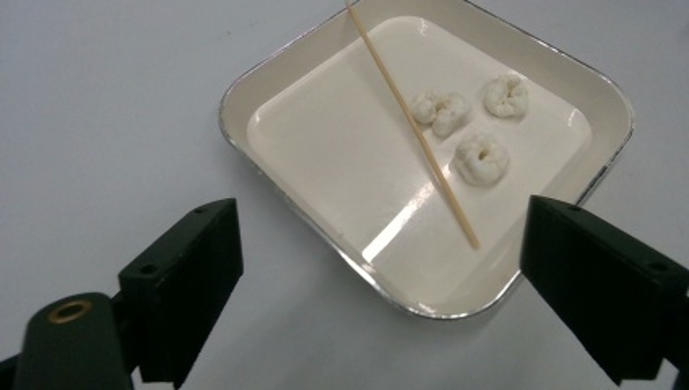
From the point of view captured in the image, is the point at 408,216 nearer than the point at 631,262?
No

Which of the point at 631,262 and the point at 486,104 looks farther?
the point at 486,104

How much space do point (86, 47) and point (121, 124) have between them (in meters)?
0.071

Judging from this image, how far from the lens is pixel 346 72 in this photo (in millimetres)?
195

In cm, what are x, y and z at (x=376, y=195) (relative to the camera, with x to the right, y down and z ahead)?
(1.4, 0.0, 16.0)

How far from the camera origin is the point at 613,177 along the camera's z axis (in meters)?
0.163

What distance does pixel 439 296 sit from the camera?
0.138 metres

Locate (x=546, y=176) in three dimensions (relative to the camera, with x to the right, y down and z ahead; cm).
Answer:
(9.3, -0.9, 16.2)

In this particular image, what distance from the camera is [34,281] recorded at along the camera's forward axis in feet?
0.482

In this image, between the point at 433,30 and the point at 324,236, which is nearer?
the point at 324,236

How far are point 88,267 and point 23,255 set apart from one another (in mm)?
31

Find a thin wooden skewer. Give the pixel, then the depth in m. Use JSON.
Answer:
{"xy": [410, 122], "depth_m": 0.177}

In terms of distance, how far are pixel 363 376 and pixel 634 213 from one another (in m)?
0.137

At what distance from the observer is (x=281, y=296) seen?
0.466 feet

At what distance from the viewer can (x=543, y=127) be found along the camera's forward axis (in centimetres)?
17.5

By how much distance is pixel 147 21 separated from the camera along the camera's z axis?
0.223 m

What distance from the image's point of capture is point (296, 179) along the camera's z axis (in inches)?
6.49

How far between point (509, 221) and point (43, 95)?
25.3 cm
